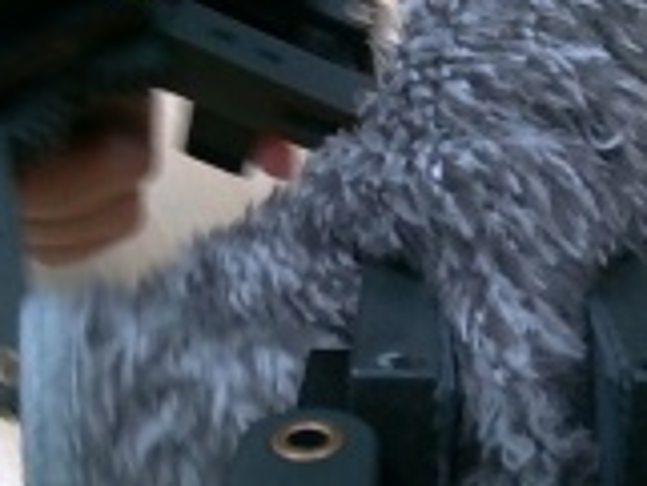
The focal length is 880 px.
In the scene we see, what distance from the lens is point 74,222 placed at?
22.0 cm

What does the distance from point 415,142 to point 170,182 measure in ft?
0.846

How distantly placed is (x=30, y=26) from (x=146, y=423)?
0.335 feet

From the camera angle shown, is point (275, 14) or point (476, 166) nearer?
point (476, 166)

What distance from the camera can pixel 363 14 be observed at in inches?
7.61

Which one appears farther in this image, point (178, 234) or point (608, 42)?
point (178, 234)

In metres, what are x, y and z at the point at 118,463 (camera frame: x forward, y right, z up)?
(0.098, -0.022, -0.024)

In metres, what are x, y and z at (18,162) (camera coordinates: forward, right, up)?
(0.178, -0.059, 0.016)

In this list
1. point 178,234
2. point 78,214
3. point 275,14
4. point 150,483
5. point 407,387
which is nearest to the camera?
point 407,387

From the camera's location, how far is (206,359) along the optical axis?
0.097m

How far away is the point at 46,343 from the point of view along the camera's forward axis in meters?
0.108

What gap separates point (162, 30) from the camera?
0.179m

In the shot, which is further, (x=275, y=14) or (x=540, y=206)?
(x=275, y=14)

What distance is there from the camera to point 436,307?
0.277 feet

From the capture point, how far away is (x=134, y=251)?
0.315 meters

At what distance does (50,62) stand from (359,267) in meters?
0.104

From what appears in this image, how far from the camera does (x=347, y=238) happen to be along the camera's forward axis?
9.4cm

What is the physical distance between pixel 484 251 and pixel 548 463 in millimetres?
21

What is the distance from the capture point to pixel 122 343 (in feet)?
0.334

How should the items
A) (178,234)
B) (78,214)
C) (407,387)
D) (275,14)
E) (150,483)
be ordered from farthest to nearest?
(178,234) > (78,214) > (275,14) > (150,483) > (407,387)

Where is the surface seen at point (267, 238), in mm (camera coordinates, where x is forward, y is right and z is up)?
(103, -6, 0)

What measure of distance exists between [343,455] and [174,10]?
0.134 meters

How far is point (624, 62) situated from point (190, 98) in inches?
4.46
